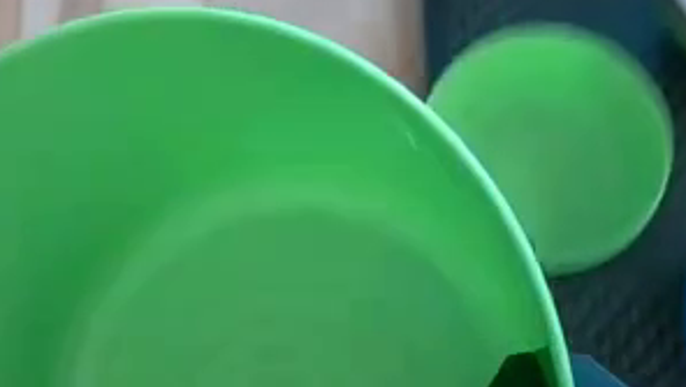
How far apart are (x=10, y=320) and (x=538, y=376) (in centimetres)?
9.6

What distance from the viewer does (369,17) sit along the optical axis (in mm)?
436

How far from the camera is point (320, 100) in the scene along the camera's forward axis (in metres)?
0.118

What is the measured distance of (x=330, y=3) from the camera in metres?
0.442

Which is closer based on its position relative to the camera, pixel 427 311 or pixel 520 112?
pixel 427 311

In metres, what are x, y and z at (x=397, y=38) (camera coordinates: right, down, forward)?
(0.032, -0.085, 0.430)

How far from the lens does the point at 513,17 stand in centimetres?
42.5

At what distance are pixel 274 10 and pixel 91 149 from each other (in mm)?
325

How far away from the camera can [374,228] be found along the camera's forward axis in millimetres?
139

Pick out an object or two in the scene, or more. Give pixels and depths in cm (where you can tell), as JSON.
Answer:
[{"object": "black mesh tray", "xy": [666, 320]}, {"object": "bright green mini bowl", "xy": [200, 320], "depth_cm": 14.9}]

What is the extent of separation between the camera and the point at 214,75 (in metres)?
0.120

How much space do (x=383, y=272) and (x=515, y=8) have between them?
0.324m

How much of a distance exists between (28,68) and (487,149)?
0.296m

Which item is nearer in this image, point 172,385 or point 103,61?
point 103,61

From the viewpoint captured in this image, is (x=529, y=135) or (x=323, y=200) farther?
(x=529, y=135)

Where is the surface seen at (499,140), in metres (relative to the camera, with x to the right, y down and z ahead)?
(0.082, -0.028, 0.391)

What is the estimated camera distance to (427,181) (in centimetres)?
12.2

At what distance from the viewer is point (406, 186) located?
0.430 ft
